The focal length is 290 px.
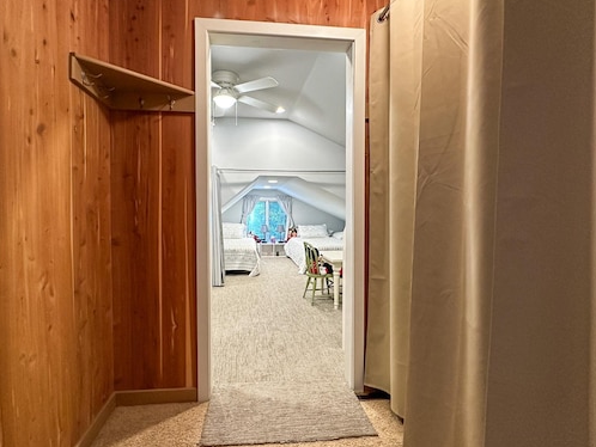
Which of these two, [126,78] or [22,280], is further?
[126,78]

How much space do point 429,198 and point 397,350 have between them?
2.58ft

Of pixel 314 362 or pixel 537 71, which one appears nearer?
pixel 537 71

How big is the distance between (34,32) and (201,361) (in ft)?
5.40

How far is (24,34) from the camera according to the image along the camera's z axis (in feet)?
2.95

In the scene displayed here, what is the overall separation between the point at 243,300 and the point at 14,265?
305 centimetres

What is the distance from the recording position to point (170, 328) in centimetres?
161

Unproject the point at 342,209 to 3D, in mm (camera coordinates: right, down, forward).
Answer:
(1097, -357, 7578)

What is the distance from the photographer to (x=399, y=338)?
1.48m

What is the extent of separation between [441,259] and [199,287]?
1215 mm

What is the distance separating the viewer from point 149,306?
1.59 metres

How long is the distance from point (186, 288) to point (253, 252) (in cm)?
383

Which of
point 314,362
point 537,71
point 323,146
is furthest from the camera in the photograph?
point 323,146

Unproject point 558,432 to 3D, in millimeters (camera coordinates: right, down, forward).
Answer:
(645, 522, 788)

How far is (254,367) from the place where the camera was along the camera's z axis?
2098 mm

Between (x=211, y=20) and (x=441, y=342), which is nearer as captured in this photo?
(x=441, y=342)

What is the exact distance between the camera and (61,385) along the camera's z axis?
1.10m

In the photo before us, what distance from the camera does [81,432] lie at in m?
1.23

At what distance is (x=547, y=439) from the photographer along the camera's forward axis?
80 centimetres

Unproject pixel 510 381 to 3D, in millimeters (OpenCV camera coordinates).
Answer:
(548, 413, 812)

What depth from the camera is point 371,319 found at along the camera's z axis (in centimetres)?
168

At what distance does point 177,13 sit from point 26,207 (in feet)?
4.24

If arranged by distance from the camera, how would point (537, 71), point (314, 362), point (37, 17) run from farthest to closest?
1. point (314, 362)
2. point (37, 17)
3. point (537, 71)
